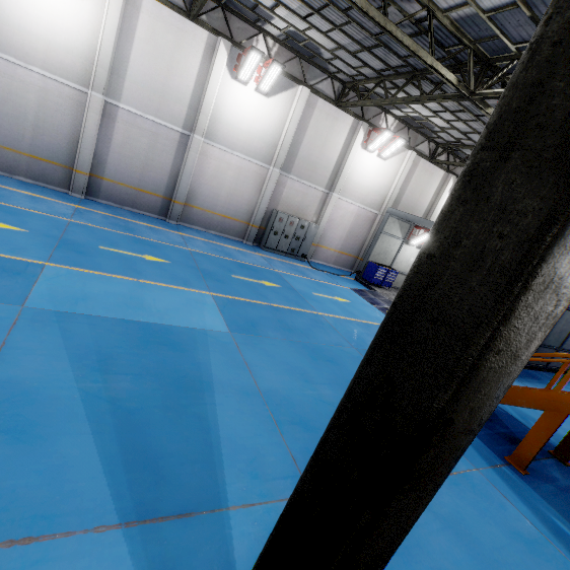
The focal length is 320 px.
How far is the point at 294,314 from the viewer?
406 inches

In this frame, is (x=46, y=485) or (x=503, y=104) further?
(x=46, y=485)

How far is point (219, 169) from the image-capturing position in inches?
601

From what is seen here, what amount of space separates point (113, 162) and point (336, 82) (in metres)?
11.2

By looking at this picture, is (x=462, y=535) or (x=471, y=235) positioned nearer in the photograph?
(x=471, y=235)

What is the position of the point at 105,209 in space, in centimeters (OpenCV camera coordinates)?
(-744, -315, 1307)

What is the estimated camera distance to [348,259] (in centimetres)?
2092

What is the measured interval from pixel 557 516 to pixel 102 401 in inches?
316

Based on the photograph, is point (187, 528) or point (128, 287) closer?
point (187, 528)

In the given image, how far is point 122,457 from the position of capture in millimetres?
3808

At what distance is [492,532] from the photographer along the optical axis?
16.9 ft

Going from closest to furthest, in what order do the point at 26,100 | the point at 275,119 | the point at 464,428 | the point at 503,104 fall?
1. the point at 503,104
2. the point at 464,428
3. the point at 26,100
4. the point at 275,119

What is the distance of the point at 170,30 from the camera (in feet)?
40.2

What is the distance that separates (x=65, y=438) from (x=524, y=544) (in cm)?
673

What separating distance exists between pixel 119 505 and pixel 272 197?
15313 mm

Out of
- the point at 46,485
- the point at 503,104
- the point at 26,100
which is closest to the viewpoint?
the point at 503,104

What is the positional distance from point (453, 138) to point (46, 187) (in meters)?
20.0

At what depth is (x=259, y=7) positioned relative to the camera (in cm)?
1196

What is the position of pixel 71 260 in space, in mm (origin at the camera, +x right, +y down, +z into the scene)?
(-5318, -625, 7824)

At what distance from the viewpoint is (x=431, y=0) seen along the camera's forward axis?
838cm

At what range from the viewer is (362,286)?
1854 cm

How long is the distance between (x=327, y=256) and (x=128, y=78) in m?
13.3

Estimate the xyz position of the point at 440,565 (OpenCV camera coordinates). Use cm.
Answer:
(195, 352, 426)
